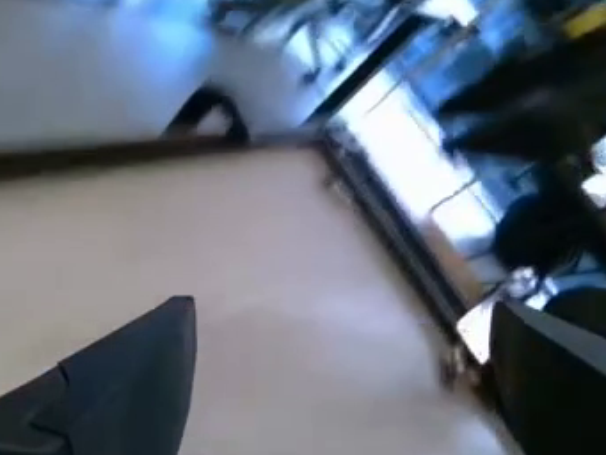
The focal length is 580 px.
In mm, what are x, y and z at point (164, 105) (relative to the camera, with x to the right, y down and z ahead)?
(-489, -427, 1997)

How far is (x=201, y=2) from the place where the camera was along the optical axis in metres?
2.603

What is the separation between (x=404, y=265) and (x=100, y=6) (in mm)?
1860

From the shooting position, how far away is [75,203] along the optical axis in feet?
1.419

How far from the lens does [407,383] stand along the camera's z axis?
0.580 metres

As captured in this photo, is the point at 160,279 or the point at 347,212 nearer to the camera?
the point at 160,279

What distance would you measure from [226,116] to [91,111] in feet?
4.262

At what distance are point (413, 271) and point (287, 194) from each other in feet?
0.603

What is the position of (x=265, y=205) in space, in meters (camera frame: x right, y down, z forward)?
(-0.039, -0.023, 0.591)

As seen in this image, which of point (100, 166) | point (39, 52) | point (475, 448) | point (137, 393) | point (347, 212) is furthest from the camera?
point (39, 52)

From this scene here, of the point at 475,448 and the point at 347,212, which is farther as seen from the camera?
the point at 347,212

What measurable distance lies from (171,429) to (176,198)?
434 millimetres

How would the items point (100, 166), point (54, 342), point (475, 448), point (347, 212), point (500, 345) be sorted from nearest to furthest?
point (500, 345) → point (54, 342) → point (100, 166) → point (475, 448) → point (347, 212)

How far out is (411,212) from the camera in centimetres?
77.3

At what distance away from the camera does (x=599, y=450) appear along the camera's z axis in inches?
2.82

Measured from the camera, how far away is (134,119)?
1.847 m

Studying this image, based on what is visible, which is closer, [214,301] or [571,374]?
[571,374]

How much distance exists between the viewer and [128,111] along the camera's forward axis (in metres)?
1.857

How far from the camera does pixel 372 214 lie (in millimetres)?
709

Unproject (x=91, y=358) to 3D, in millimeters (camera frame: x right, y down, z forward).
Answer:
(-29, 18, 76)

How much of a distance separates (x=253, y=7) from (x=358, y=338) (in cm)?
230.0

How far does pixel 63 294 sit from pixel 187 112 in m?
0.288

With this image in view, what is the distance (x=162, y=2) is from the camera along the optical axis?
2.398 m
